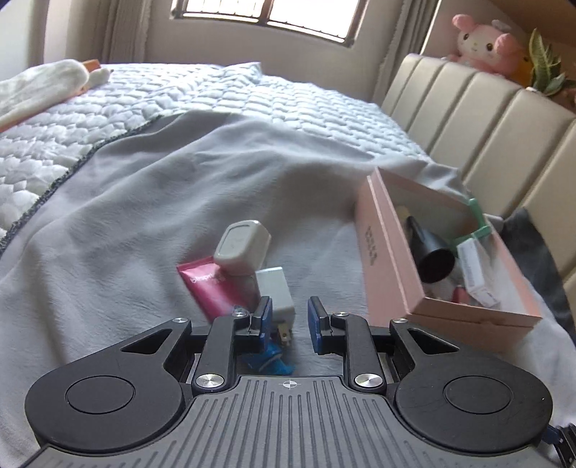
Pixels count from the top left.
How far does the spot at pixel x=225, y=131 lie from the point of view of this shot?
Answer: Approx. 38.4 cm.
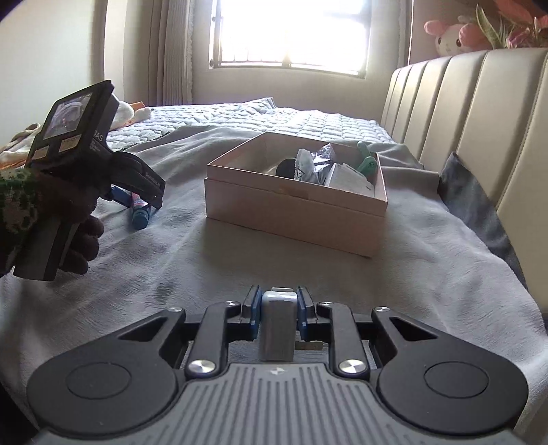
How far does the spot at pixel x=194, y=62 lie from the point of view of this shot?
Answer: Approx. 196.7 cm.
